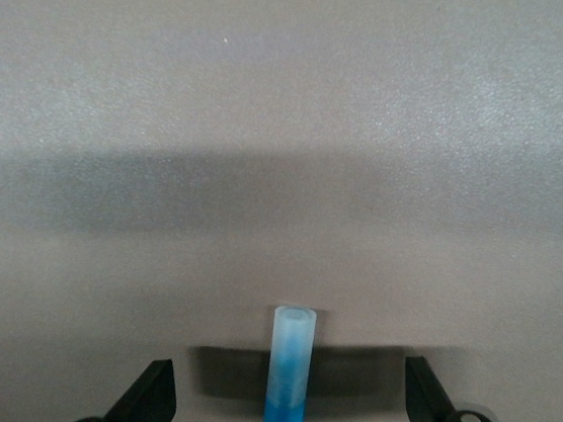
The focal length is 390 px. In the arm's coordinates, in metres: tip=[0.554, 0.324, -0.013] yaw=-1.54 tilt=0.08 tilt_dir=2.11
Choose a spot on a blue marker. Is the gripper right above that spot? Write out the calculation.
Blue marker: at (295, 322)
Spot straight below the gripper: (290, 364)
Offset right in the image ≈ 0.005 m
Offset up in the image ≈ 0.026 m
Image right, in the arm's axes = (cos(yaw), sin(yaw)) = (cos(-1.54), sin(-1.54)) = (0.031, -1.000)
Image up, in the arm's axes = (-sin(yaw), cos(yaw)) = (1.000, 0.031)
Move = offset right × image right + offset up × image up = 0.005 × (0.031, -1.000) + 0.026 × (1.000, 0.031) = (0.026, -0.004) m
Goal = tip + move = (0.554, 0.324) + (0.026, -0.004) = (0.580, 0.320) m
Distance to move = √(0.026² + (-0.004)²) = 0.026 m
Lined up (within 0.02 m)? 0.026 ≥ 0.02, so no
